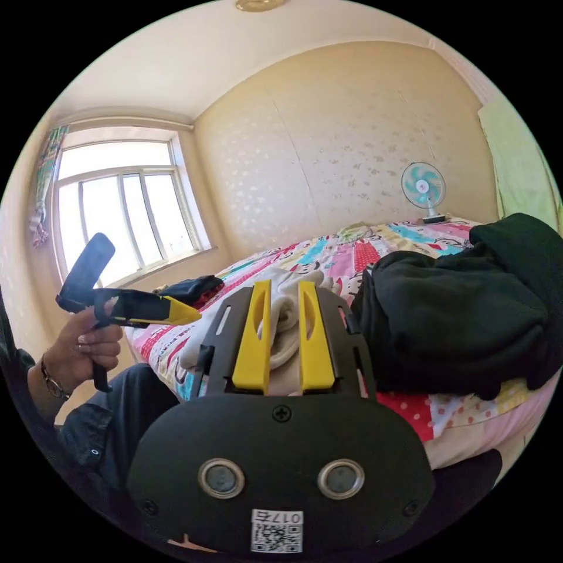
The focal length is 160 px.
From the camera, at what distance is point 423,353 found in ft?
0.284

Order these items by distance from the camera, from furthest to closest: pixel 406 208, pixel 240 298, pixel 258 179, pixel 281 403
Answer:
pixel 258 179 > pixel 406 208 > pixel 240 298 > pixel 281 403

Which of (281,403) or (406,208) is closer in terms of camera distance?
(281,403)

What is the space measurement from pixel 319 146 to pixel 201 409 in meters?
1.789

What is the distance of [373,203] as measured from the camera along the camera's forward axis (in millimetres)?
1212

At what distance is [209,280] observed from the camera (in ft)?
2.700

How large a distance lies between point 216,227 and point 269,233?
0.822m

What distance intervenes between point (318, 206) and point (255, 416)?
66.15 inches

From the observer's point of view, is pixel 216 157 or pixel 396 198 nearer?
pixel 396 198

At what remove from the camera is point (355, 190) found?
123.6 cm

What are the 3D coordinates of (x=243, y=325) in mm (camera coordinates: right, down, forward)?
(-21, 19, 82)

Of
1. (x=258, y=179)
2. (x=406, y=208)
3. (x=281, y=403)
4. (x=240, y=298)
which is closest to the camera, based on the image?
(x=281, y=403)

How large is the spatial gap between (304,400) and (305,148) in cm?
180.8

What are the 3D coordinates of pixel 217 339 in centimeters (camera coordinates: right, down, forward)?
(-3.2, 2.5, 7.5)

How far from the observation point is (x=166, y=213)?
1669 mm

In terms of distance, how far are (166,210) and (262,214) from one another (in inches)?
50.73

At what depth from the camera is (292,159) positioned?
133.0 cm

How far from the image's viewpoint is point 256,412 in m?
0.044

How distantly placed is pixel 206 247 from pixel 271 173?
47.75 inches

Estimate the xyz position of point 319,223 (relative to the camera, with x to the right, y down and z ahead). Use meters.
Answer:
(0.362, -0.640, 1.531)

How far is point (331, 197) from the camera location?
1.367 meters

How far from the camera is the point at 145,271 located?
4.281 ft
